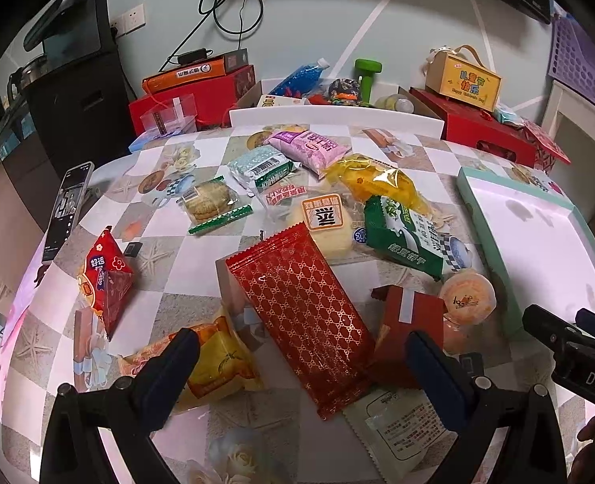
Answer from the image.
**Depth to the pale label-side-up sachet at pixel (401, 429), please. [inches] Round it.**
4

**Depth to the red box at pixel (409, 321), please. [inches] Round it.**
5

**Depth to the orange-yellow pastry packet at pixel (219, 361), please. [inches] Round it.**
5

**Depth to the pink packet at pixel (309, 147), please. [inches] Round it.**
11

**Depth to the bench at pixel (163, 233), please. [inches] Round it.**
9

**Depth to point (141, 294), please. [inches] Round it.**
7

